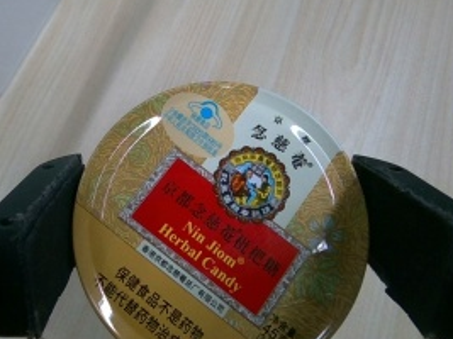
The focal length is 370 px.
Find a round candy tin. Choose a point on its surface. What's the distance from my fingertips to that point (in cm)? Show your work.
Where the fingertips would meet: pixel (214, 178), depth ≈ 11.4 cm
Round candy tin: pixel (221, 222), depth ≈ 8.1 cm
Forward = object depth − fingertip depth = 8.1 − 11.4 = -3.3 cm
Right of the fingertips ≈ -0.1 cm
Down from the fingertips ≈ 0.8 cm
Total distance = √(forward² + right² + down²) = √((-3.3)² + (-0.1)² + 0.8²) = 3.4 cm
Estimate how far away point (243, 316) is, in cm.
7.9
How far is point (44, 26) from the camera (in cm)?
19.3
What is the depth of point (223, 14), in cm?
20.5
